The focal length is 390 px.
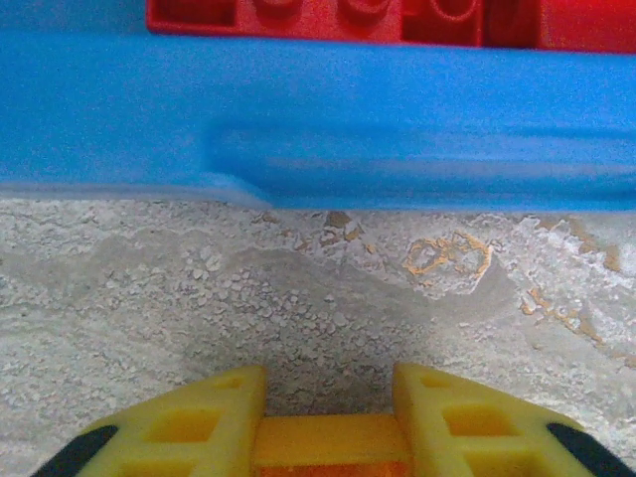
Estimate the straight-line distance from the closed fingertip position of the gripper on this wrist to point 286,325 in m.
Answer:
0.02

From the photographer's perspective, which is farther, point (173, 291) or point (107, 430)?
point (173, 291)

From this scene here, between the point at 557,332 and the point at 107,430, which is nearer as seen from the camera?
the point at 107,430

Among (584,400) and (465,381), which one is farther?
(584,400)

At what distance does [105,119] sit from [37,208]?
0.07 meters

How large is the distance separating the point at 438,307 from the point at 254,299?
0.05 m

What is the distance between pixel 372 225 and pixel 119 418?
6.6cm

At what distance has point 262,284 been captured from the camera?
0.10 metres

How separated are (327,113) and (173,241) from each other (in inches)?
2.60

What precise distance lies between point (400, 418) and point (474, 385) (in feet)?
0.06

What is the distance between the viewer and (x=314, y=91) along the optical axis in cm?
4.0

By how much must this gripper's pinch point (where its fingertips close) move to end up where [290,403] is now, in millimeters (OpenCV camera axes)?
(-9, 6, 3)

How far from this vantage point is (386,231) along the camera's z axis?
0.319 feet

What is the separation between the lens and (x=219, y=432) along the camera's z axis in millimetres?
62

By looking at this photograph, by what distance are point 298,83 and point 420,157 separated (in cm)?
1.5

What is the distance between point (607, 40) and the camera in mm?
61

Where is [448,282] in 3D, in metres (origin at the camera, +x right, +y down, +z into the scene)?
(0.032, 0.011, 0.099)

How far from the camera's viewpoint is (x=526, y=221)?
0.10 m

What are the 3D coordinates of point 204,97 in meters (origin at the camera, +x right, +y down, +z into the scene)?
(-0.012, -0.014, 0.039)

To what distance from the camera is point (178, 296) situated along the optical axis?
9.4cm

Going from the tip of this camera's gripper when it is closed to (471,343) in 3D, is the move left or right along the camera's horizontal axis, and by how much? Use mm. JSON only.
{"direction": "right", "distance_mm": 37}

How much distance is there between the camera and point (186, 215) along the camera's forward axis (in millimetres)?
94

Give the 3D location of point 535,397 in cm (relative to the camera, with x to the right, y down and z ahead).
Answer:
(5.5, 4.1, 10.1)

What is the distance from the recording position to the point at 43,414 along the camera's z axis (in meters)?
0.09
